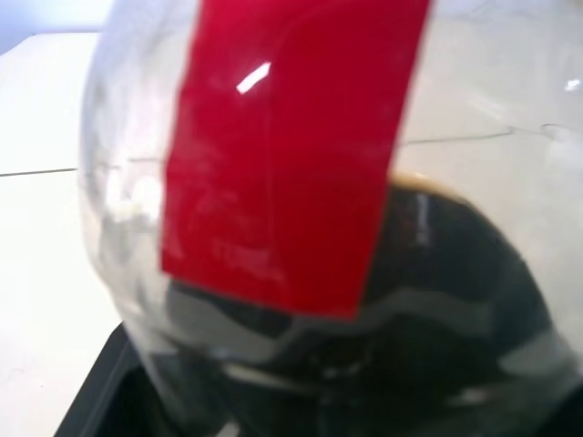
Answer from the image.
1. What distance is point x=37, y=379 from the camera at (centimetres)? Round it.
Roughly 13 cm.
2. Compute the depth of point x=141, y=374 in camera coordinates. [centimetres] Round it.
Roughly 7 cm.
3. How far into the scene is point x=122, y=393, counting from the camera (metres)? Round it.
Roughly 0.06 m.
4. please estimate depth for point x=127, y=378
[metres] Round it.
Roughly 0.06 m.
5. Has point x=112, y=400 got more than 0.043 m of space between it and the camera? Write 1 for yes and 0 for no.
1
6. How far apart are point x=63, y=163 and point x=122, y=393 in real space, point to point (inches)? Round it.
Roughly 9 in.
